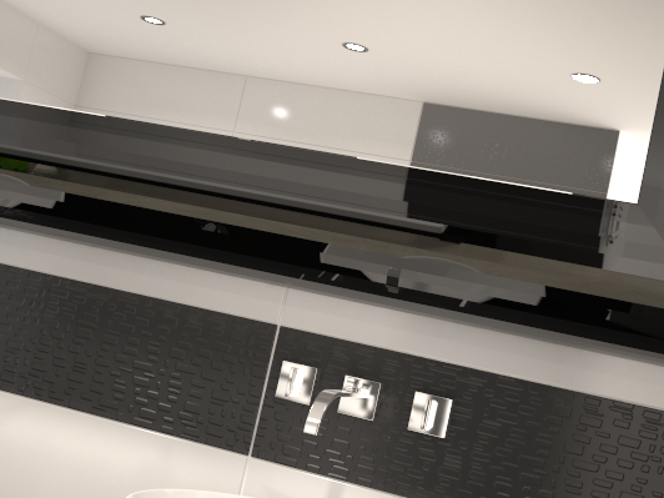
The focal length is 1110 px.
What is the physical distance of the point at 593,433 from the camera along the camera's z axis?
2.10 m

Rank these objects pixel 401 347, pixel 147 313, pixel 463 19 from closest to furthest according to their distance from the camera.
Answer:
pixel 463 19, pixel 401 347, pixel 147 313

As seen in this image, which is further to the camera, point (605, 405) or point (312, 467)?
point (312, 467)

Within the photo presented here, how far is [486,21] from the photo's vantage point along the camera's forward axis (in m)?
2.00

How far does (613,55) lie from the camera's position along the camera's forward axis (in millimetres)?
1925

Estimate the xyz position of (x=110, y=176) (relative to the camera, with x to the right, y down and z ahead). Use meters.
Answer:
(-0.44, -0.15, 2.23)

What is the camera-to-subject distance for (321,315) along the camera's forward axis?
7.56 ft

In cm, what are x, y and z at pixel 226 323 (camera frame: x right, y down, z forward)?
(-22, 16, 237)

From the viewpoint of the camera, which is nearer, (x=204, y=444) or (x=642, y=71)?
(x=642, y=71)

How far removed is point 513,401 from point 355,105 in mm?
651

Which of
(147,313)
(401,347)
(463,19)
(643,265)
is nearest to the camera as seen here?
(643,265)

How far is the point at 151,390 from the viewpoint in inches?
94.4

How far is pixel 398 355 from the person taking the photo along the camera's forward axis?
2238 millimetres

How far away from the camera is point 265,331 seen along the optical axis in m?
2.34

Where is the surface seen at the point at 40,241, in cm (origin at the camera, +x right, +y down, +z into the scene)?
(-66, -2, 254)

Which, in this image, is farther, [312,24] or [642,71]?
[312,24]

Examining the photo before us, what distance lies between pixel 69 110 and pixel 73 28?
174 mm

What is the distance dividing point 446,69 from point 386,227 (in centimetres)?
31

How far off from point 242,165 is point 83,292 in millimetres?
585

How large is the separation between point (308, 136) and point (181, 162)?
0.27 m

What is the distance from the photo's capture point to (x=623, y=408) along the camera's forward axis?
2.09 metres

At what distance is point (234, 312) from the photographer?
2.36m

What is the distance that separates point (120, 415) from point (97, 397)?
7 centimetres
